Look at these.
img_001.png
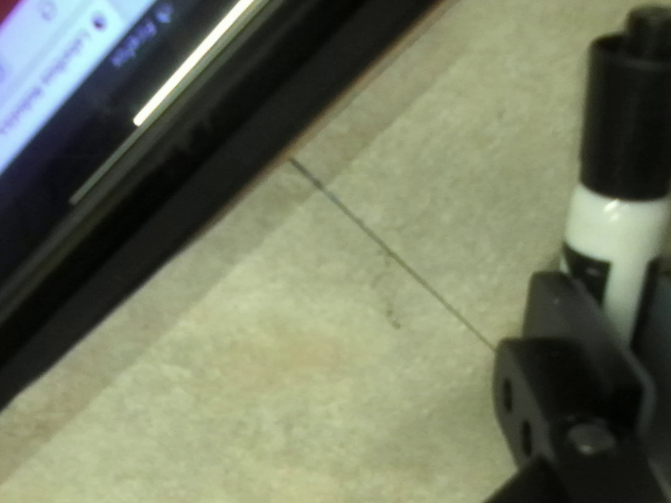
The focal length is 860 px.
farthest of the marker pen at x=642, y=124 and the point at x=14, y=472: the point at x=14, y=472
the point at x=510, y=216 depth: 15.7 cm
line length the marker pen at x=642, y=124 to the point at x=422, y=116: 3.4 cm
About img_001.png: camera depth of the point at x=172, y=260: 15.5 cm
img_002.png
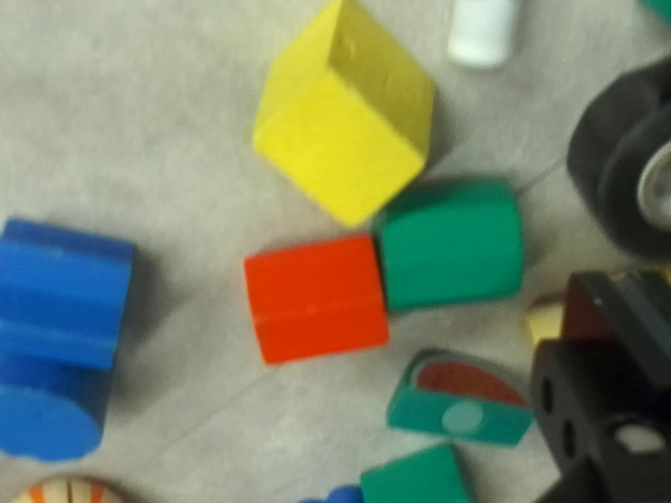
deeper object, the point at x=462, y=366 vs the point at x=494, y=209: the point at x=462, y=366
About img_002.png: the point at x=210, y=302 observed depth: 29.4 cm
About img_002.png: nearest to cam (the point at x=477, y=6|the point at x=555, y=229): the point at x=477, y=6
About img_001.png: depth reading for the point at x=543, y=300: 14.6 cm
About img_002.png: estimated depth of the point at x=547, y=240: 29.5 cm
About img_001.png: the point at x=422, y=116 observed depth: 14.6 cm
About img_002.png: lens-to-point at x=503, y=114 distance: 26.7 cm
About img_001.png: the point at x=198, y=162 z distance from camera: 14.4 cm
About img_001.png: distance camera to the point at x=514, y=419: 14.0 cm
